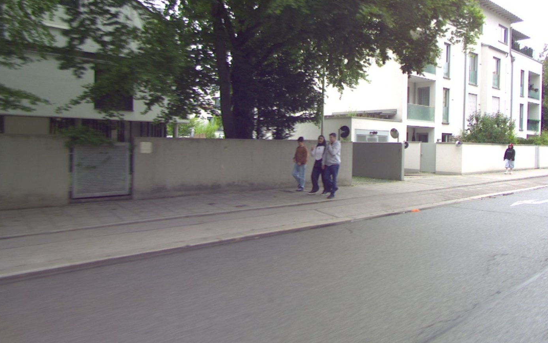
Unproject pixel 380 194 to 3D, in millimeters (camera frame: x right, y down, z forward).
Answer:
(3209, 680, 11588)

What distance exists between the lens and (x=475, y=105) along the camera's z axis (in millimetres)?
27274

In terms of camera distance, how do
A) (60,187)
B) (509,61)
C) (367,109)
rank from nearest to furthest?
1. (60,187)
2. (367,109)
3. (509,61)

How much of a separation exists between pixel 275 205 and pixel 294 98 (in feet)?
13.2

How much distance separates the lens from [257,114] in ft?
40.1

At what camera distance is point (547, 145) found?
26903mm

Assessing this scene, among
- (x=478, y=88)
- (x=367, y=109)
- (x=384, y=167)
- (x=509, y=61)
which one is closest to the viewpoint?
(x=384, y=167)

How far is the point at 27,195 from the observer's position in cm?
833

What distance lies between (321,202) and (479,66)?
23384 mm

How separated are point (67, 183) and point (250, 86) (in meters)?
4.96

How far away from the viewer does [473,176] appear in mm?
18099

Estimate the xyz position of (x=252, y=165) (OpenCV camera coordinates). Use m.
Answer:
(-0.63, -0.17, 11.56)

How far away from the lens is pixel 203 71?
13.5m

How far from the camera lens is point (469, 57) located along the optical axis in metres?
26.2

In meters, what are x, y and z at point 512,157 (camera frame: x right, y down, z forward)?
(13.24, -0.74, 20.90)

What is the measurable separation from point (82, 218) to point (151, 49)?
128 inches

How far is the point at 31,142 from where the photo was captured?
326 inches

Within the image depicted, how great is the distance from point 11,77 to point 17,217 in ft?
40.8

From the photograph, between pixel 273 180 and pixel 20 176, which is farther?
pixel 273 180

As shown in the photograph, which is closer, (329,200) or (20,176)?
(20,176)

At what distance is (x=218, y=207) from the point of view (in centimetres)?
879

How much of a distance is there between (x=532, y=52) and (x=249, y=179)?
35.6m

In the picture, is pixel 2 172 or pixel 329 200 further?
pixel 329 200
